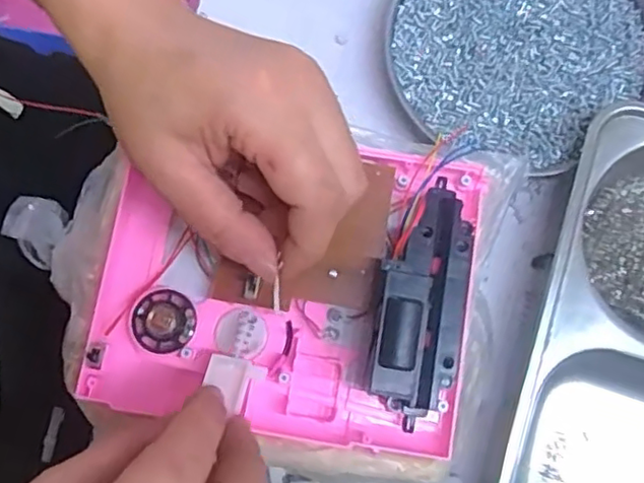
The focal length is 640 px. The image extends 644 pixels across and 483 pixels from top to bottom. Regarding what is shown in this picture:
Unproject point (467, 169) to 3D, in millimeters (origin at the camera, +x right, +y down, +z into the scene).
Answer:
(67, -33, 297)

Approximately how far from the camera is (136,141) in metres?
0.24

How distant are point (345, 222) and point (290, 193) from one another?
3.16 inches

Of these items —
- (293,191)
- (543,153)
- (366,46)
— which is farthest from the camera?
(366,46)

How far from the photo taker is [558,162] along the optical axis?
0.32 meters

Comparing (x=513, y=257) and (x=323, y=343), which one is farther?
(x=513, y=257)

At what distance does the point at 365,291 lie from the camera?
0.29m

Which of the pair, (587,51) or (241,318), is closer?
(241,318)

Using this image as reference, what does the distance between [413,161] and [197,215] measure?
0.11m

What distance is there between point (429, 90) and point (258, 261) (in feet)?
0.48

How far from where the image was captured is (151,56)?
0.778ft

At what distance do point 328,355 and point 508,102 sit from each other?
15.9 centimetres

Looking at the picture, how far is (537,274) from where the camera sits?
0.33 meters

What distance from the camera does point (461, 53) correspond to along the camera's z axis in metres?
0.34

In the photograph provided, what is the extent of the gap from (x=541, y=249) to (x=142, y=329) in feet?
0.66

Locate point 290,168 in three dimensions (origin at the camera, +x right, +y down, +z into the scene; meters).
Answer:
(-0.011, -0.025, 0.224)

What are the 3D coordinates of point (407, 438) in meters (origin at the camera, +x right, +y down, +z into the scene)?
(0.038, 0.087, 0.284)

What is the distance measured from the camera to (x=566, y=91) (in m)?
0.33

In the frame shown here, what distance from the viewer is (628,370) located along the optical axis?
29.8 centimetres

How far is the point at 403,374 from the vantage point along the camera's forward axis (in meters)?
0.25

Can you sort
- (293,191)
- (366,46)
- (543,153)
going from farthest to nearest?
(366,46), (543,153), (293,191)

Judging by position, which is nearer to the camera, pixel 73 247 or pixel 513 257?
pixel 73 247

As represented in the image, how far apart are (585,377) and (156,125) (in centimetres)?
22.9
